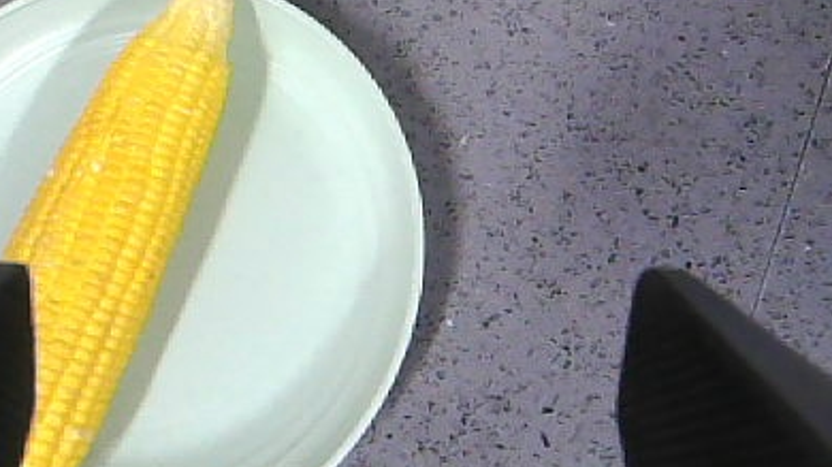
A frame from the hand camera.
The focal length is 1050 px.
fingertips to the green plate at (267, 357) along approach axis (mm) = 188
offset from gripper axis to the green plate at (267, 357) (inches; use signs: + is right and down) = [-0.8, 5.4]
